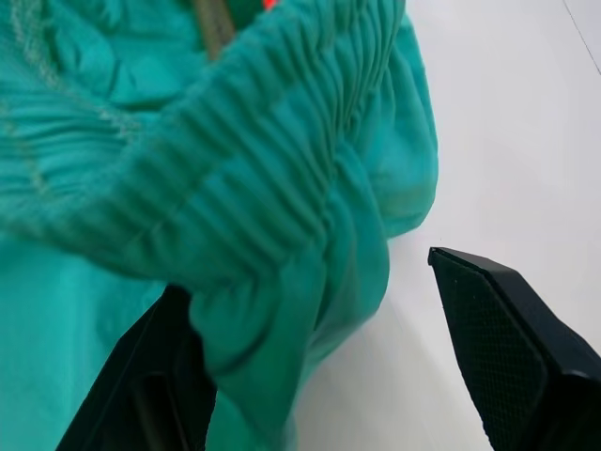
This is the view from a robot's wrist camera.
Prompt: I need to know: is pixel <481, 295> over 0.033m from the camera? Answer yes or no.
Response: yes

